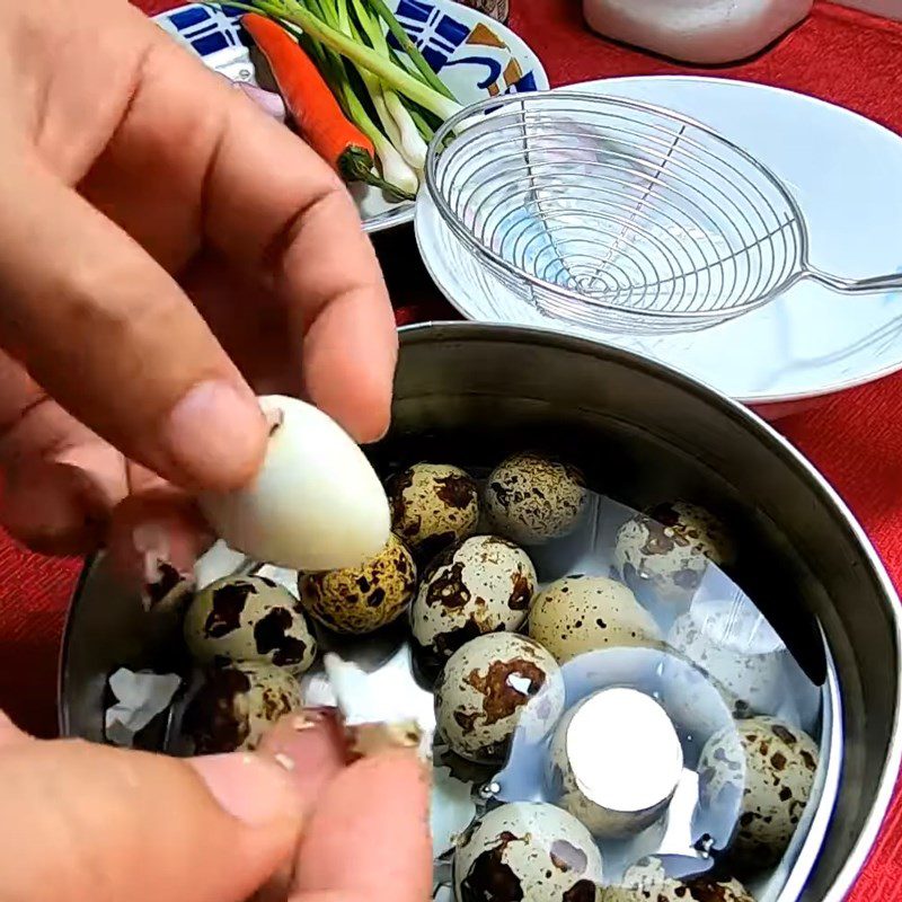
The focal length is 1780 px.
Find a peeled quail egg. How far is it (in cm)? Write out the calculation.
Pixel: (306, 496)
Endpoints: (263, 465), (378, 550)
Span in the image = √((378 - 263)² + (550 - 465)²) = 143 px
Physical span ≈ 2.2 cm
Distance = focal length · physical span / span in the image = 1780 · 2.2 / 143 = 27.4 cm
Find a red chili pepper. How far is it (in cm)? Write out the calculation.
Pixel: (311, 100)
Endpoints: (250, 12), (365, 179)
Span in the image = √((365 - 250)² + (179 - 12)²) = 203 px
Physical span ≈ 5.3 cm
Distance = focal length · physical span / span in the image = 1780 · 5.3 / 203 = 46.5 cm
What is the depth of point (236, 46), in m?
0.496
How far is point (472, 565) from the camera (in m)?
0.339
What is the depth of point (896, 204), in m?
0.431
